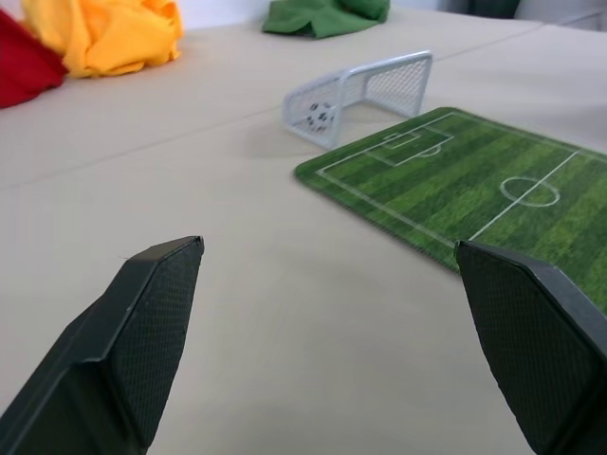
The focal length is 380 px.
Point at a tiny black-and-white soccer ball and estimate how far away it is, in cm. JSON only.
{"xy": [321, 116], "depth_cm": 28.6}
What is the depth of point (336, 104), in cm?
25.9
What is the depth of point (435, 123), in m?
0.319
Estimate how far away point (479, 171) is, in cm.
25.3
